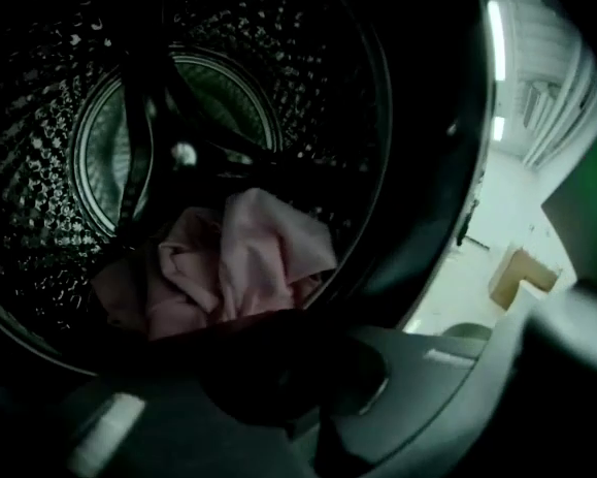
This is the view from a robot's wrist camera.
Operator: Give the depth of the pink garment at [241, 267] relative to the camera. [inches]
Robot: 5.3 in
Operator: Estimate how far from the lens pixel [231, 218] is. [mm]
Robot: 132 mm
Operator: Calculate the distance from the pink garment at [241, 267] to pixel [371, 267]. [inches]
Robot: 5.1 in
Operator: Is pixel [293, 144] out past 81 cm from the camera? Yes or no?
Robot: No
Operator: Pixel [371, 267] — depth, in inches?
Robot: 6.1 in
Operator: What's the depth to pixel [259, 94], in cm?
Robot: 31.6 cm
